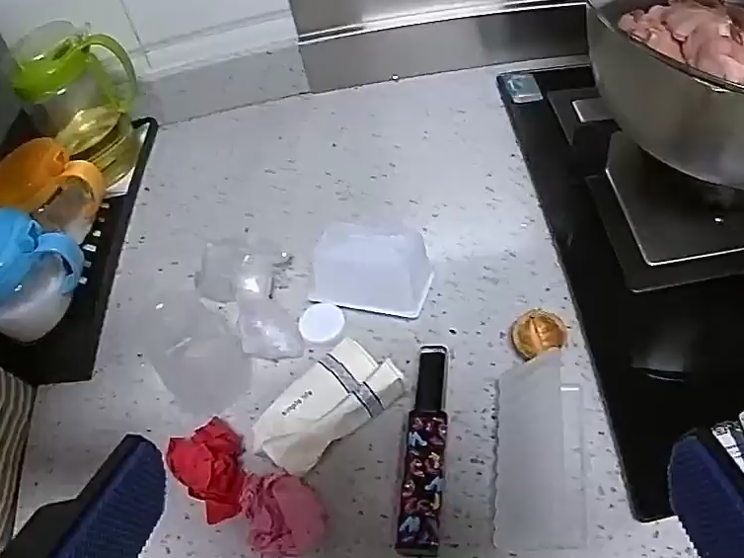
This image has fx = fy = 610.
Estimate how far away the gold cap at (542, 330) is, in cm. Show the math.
True size: about 3.9 cm
Edges: (508, 343), (565, 322)
Size in the image = sqrt((565 - 508)^2 + (343 - 322)^2) = 61 px
Distance = focal length * true size / size in the image = 610 * 3.9 / 61 = 39.0 cm
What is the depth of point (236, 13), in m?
0.52
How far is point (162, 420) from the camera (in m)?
0.38
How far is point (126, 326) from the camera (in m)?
0.44
